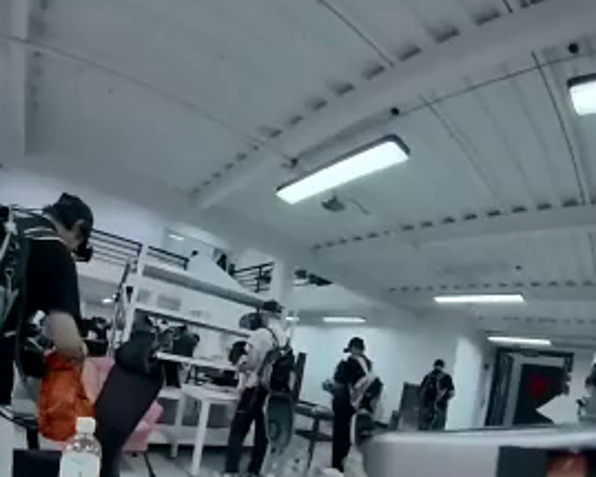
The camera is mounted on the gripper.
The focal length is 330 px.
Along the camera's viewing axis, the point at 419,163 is 2.93 m out.
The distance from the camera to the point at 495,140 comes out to 2.49 m.
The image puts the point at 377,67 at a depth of 2.16 m.
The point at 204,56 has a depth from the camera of 2.18 m.
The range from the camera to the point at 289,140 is 2.71 m.
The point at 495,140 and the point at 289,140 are 1.51 m apart.
